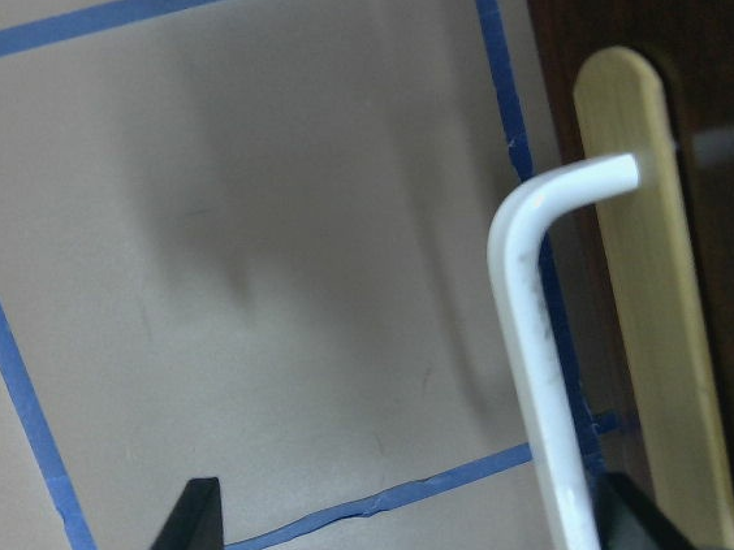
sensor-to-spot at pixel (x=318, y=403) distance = 28.1cm
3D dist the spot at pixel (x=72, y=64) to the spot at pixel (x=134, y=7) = 3.5cm
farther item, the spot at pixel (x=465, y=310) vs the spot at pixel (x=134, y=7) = the spot at pixel (x=465, y=310)
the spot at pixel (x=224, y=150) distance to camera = 25.7cm
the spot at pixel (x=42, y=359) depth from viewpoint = 25.8cm
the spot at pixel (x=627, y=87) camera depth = 15.0cm
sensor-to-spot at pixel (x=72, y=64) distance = 24.3cm
